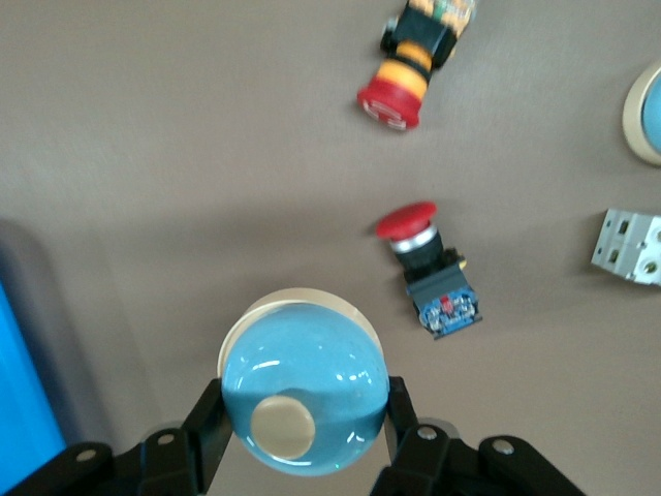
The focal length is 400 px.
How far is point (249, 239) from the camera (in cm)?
26.3
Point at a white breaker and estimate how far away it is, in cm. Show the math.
Pixel: (630, 246)
Endpoints: (624, 280), (635, 212)
Size in pixels = sqrt((635 - 624)^2 + (280 - 212)^2) = 69 px
Real size ≈ 3.8 cm
Distance from the camera = focal length * real size / size in pixels = 400 * 3.8 / 69 = 22.0 cm
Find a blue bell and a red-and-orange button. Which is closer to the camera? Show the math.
Blue bell: pixel (304, 380), depth ≈ 12.0 cm
Red-and-orange button: pixel (413, 61), depth ≈ 20.9 cm
Depths: 12.0 < 20.9
Answer: blue bell
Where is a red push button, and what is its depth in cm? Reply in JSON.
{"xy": [428, 270], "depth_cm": 23.4}
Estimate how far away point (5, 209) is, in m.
0.267
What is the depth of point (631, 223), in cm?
22.0
